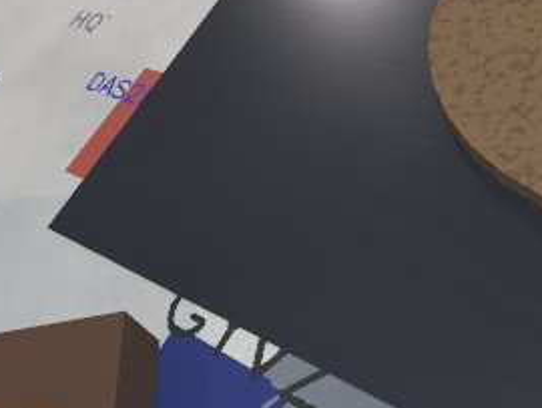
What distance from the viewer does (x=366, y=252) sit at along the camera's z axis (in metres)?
0.128

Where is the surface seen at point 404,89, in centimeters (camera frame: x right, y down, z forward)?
(2.8, -2.4, 14.7)

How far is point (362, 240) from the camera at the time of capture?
13.0cm

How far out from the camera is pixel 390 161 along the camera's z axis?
0.138 metres

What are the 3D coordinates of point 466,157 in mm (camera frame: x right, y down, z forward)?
(36, -9, 132)

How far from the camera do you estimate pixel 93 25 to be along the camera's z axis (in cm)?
20.2

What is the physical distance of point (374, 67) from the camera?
0.153 m

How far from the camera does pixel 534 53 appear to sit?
5.32 inches

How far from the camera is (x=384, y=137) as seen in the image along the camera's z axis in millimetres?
141

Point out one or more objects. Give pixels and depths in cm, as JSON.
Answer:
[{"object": "block", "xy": [21, 378], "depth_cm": 12.1}]

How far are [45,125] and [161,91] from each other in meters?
0.036

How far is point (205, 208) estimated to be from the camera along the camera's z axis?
0.483 feet
